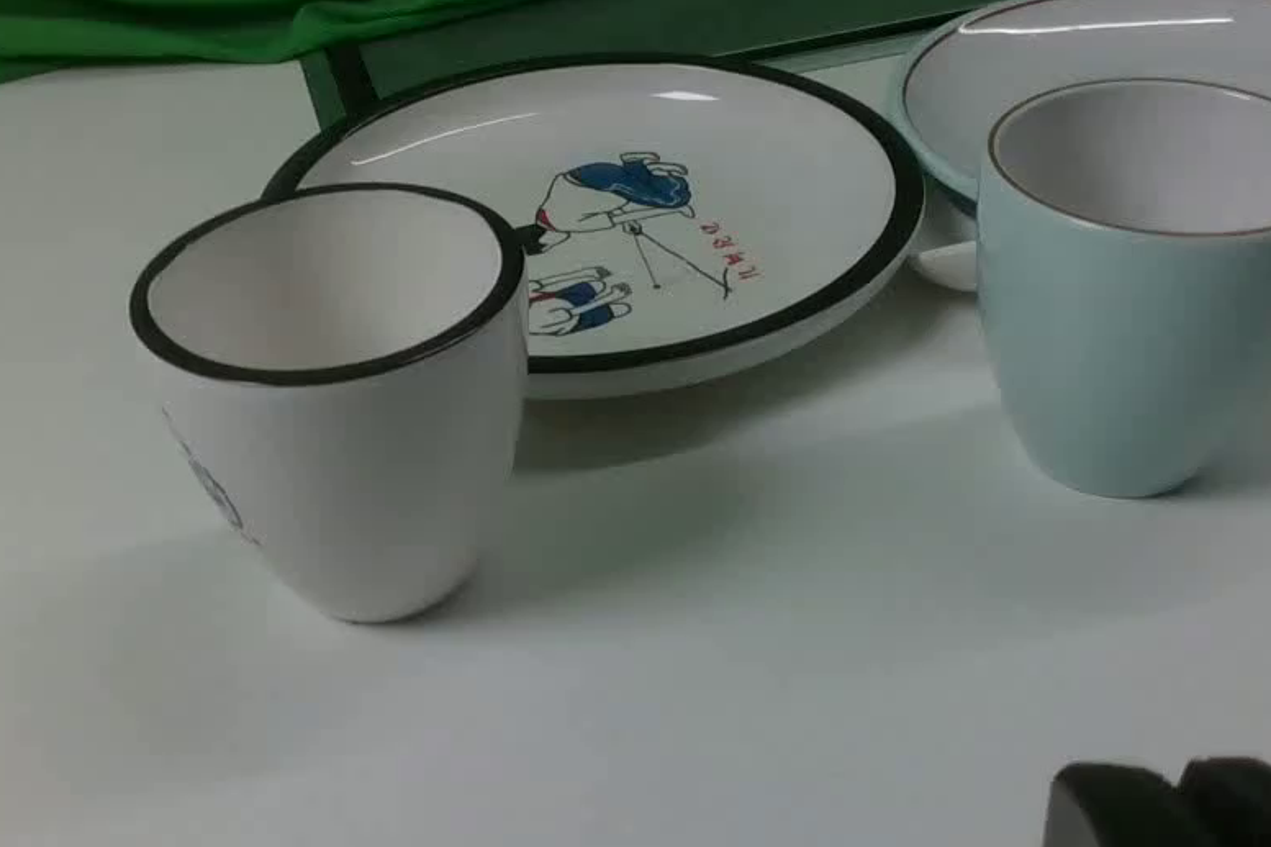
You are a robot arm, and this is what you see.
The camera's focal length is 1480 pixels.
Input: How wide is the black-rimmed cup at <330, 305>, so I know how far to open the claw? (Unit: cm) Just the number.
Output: 6.7
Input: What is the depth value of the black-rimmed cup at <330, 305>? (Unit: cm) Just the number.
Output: 32.2
